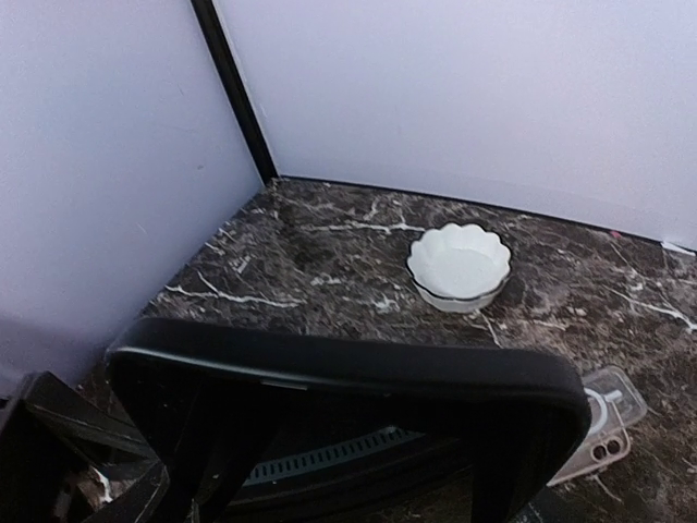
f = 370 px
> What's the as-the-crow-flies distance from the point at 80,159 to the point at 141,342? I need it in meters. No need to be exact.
0.63 m
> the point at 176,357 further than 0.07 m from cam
no
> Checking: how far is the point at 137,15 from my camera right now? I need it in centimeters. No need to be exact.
50 cm
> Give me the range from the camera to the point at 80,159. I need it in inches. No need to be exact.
20 in
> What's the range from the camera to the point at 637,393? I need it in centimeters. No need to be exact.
31 cm
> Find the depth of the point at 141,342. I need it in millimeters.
43 mm
